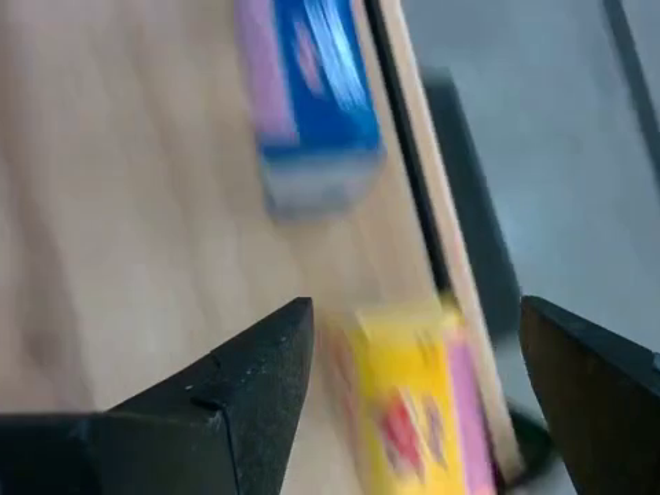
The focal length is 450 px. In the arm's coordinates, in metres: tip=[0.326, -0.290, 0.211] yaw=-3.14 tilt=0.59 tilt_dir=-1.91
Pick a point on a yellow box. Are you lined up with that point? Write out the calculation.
Yellow box: at (411, 399)
Where the gripper would land: (395, 323)
Error right in the image ≈ 0.006 m
Error up in the image ≈ -0.024 m
Image right, in the arm's axes = (cos(yaw), sin(yaw)) = (cos(-3.14), sin(-3.14)) = (-1.000, -0.002)
Image up, in the arm's axes = (-sin(yaw), cos(yaw)) = (0.002, -1.000)
Move = error right · image right + error up · image up = 0.006 · (-1.000, -0.002) + (-0.024) · (0.002, -1.000) = (-0.006, 0.024) m
New position = tip + move = (0.326, -0.290) + (-0.006, 0.024) = (0.320, -0.266) m
Length of the move = √((-0.006)² + 0.024²) = 0.025 m
Lined up (within 0.02 m)? 0.025 ≥ 0.02, so no
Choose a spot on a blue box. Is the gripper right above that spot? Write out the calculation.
Blue box: at (308, 101)
Where the gripper would land: (395, 323)
Error right in the image ≈ -0.030 m
Error up in the image ≈ 0.071 m
Image right, in the arm's axes = (cos(yaw), sin(yaw)) = (cos(-3.14), sin(-3.14)) = (-1.000, -0.002)
Image up, in the arm's axes = (-sin(yaw), cos(yaw)) = (0.002, -1.000)
Move = error right · image right + error up · image up = -0.030 · (-1.000, -0.002) + 0.071 · (0.002, -1.000) = (0.030, -0.071) m
New position = tip + move = (0.326, -0.290) + (0.030, -0.071) = (0.356, -0.361) m
Length of the move = √(0.030² + (-0.071)²) = 0.077 m
Lined up (within 0.02 m)? 0.077 ≥ 0.02, so no
